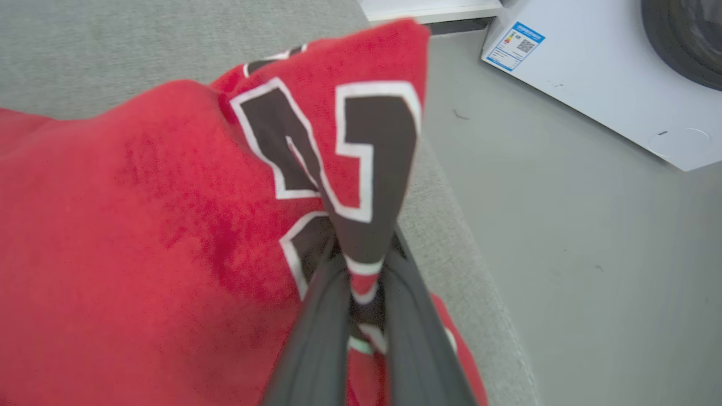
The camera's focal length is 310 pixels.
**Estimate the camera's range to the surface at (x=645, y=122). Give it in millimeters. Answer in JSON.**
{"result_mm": 754}

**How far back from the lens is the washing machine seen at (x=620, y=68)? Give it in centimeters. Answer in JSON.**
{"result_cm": 64.3}

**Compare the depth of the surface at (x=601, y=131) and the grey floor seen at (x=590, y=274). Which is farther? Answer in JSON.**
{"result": "surface at (x=601, y=131)"}

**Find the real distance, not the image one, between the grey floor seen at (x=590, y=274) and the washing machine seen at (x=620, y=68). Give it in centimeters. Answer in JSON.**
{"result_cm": 46.5}

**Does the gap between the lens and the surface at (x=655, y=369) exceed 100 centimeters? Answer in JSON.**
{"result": false}

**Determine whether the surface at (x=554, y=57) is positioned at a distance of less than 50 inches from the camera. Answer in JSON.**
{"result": true}

